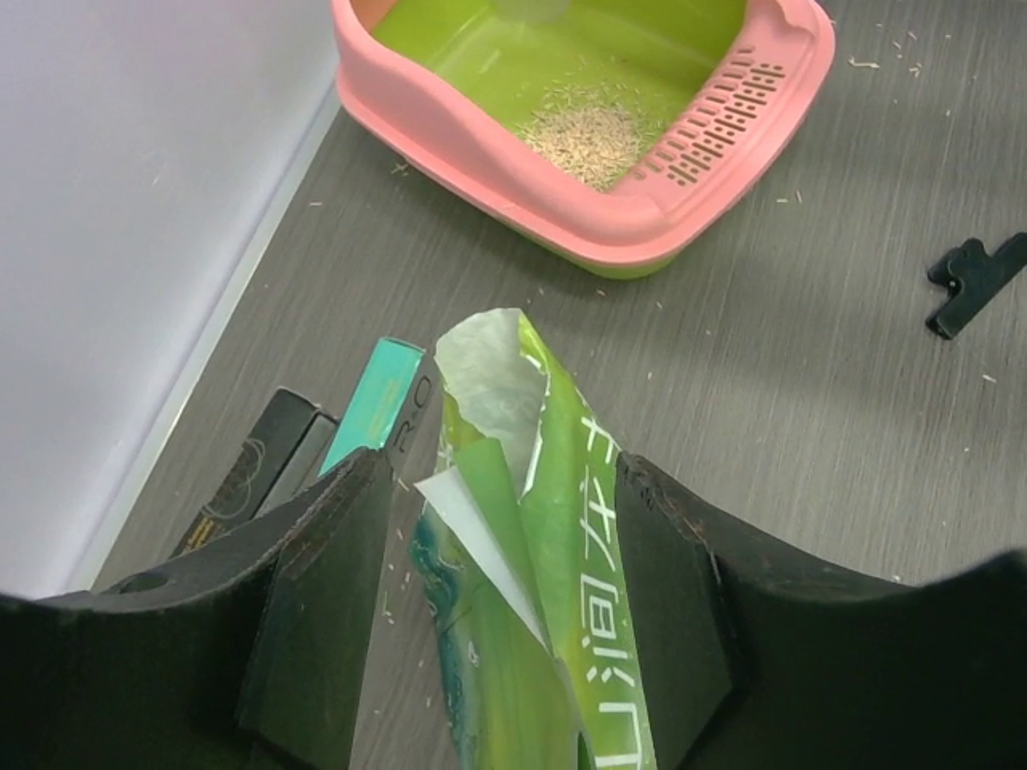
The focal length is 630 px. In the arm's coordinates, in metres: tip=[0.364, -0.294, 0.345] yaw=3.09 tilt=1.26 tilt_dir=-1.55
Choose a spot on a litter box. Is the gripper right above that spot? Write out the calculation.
Litter box: pixel (711, 81)
Where the gripper would land: (564, 535)
Error right in the image ≈ 0.107 m
Error up in the image ≈ 0.344 m
Image right, in the arm's axes = (cos(yaw), sin(yaw)) = (cos(3.09), sin(3.09)) = (-0.999, 0.052)
Image up, in the arm's axes = (-sin(yaw), cos(yaw)) = (-0.052, -0.999)
Move = error right · image right + error up · image up = 0.107 · (-0.999, 0.052) + 0.344 · (-0.052, -0.999) = (-0.125, -0.338) m
Goal = tip + move = (0.364, -0.294) + (-0.125, -0.338) = (0.239, -0.632) m
Length of the move = √((-0.125)² + (-0.338)²) = 0.360 m
Lined up (within 0.02 m)? 0.360 ≥ 0.02, so no
